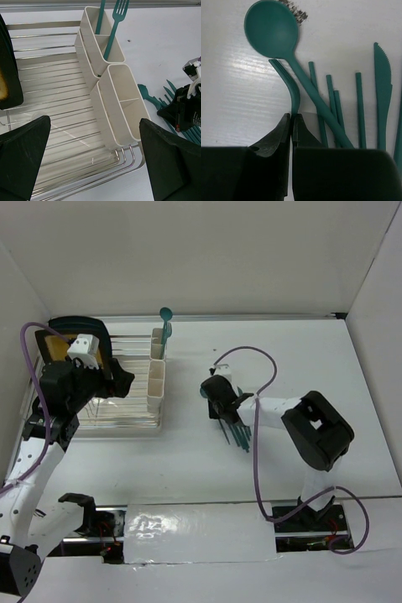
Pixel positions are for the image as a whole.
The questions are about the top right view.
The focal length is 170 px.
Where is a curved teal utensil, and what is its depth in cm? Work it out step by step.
Pixel: (295, 91)
Endpoints: (277, 60), (298, 109)
Span in the image = sqrt((298 - 277)^2 + (109 - 60)^2) = 53 px
Real span ≈ 4.7 cm
Distance = focal length * real span / span in the image = 170 * 4.7 / 53 = 15.1 cm
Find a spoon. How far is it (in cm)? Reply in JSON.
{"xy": [272, 28], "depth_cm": 14.2}
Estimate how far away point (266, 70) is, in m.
0.150
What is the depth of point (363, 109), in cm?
14.9
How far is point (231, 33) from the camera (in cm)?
14.7
